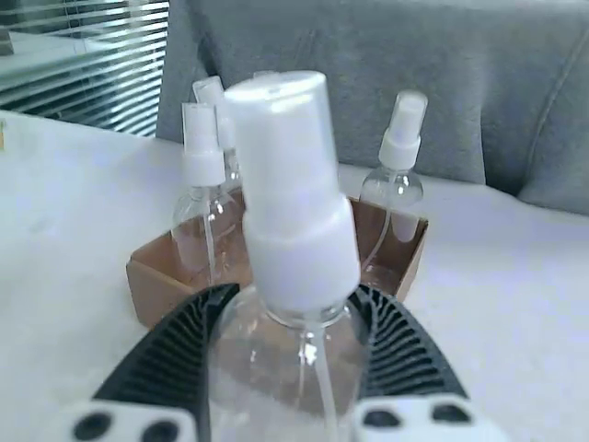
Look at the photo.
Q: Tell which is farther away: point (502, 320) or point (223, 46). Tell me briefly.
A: Comparing point (502, 320) with point (223, 46), the object at greater depth is point (223, 46).
